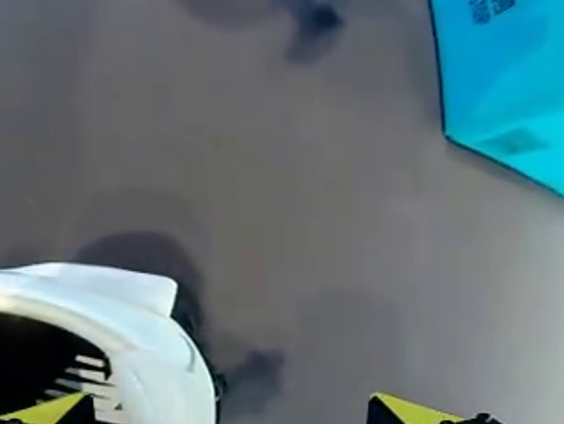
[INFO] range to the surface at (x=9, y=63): 17 centimeters
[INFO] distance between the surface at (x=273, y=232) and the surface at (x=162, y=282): 7 centimeters
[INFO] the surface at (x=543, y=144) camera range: 23 centimeters
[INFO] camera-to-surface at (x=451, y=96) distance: 26 centimeters
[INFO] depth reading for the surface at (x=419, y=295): 24 centimeters
